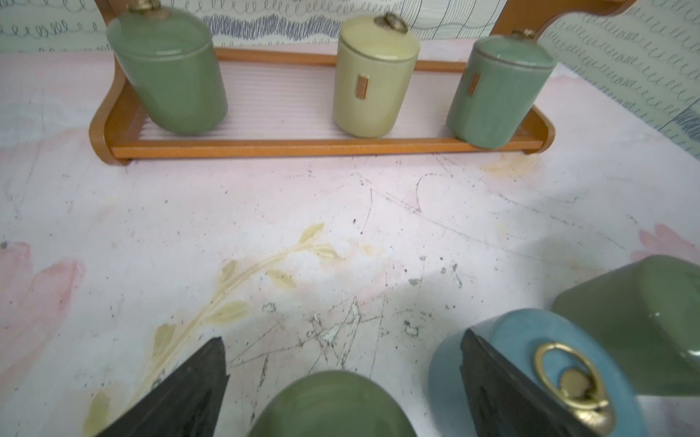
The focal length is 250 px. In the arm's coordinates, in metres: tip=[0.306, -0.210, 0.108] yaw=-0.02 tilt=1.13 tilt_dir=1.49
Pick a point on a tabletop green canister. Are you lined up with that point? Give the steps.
Tabletop green canister: at (326, 404)
Going straight down, the gripper lands at: (339, 360)
Offset right in the image ≈ -0.006 m
Offset up in the image ≈ -0.015 m
Image right, in the arm's axes = (cos(yaw), sin(yaw)) = (cos(-0.02), sin(-0.02)) = (1.000, -0.020)
Image up, in the arm's axes = (-sin(yaw), cos(yaw)) = (0.020, 1.000)
Move = offset right · image right + offset up · image up = -0.006 · (1.000, -0.020) + (-0.015) · (0.020, 1.000) = (-0.006, -0.015) m
Target = tip + move = (0.306, -0.210) + (-0.006, -0.015) = (0.300, -0.225) m
Distance to move = √((-0.006)² + (-0.015)²) = 0.016 m
Lined up (within 0.02 m)? 0.016 < 0.02, so yes
